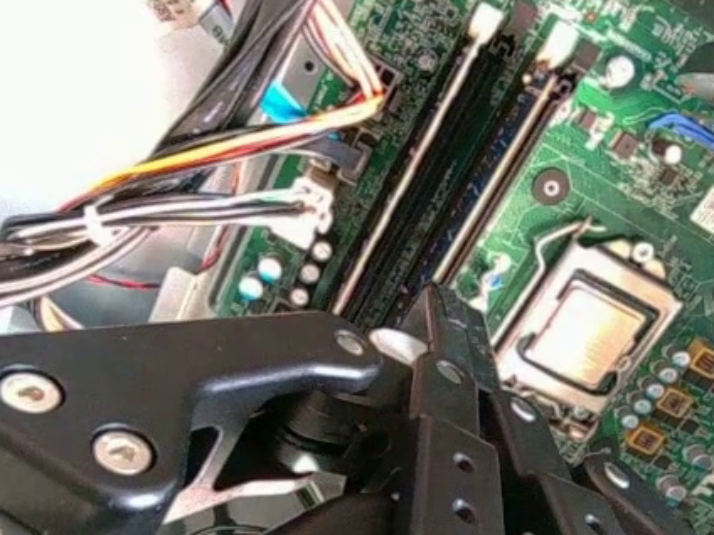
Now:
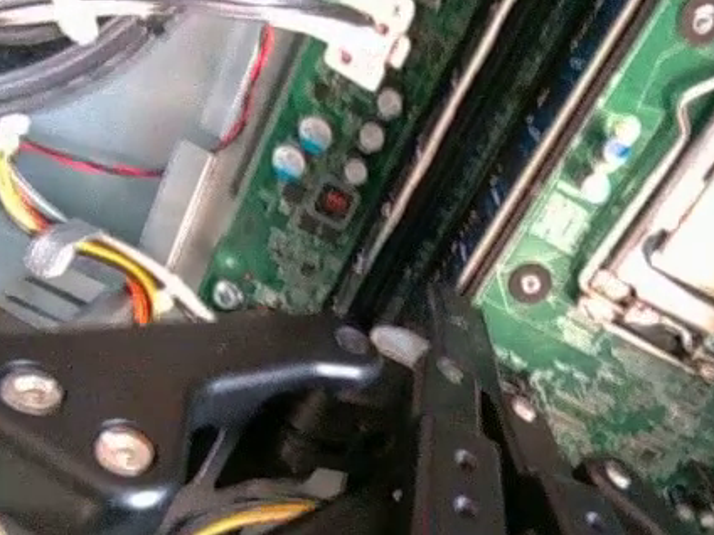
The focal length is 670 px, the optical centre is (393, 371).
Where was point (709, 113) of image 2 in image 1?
[559, 252]
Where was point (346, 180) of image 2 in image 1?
[293, 302]
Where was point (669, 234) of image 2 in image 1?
[537, 336]
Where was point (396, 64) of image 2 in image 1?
[323, 230]
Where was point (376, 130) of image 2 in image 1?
[313, 268]
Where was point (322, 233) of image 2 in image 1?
hidden
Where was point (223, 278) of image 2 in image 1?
hidden
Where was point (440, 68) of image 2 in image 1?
[361, 220]
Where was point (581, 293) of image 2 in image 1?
hidden
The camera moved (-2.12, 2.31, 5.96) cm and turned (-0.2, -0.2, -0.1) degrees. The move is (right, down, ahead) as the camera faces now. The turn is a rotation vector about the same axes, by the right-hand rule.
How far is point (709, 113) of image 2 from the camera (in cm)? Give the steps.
Match in image 1: (559, 252)
Lens distortion: small
Without the rotation = (559, 252) rotated by (0.2, 0.2, 0.1) degrees = (562, 250)
Disparity in x = 562 - 709 = -147 px
Pixels from centre = 562 - 393 = 169 px
Depth = (focal length * move right - pixels from centre * move ahead) / disparity = (670 * (-2.12) - 169 * 5.96) / (-147) = (-1420.4 - 1007.24) / (-147) = -2427.64 / (-147) = 16.5 cm
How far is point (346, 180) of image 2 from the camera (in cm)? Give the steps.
Match in image 1: (293, 302)
Lens distortion: small
Without the rotation = (293, 302) rotated by (0.2, 0.2, 0.1) degrees = (295, 299)
Disparity in y = 299 - 180 = 119 px
Pixels from centre = 299 - 371 = -72 px
Depth = (focal length * move down - pixels from centre * move ahead) / disparity = (670 * 2.31 - (-72) * 5.96) / 119 = (1547.7 - (-429.12)) / 119 = 1976.82 / 119 = 16.6 cm
